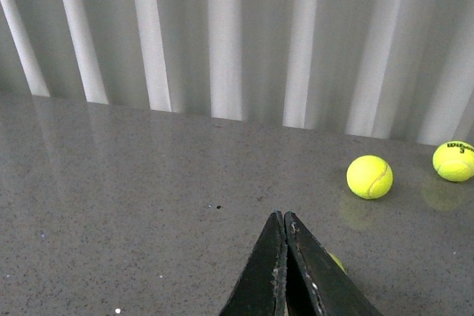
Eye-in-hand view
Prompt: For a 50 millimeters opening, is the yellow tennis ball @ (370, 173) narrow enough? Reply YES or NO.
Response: NO.

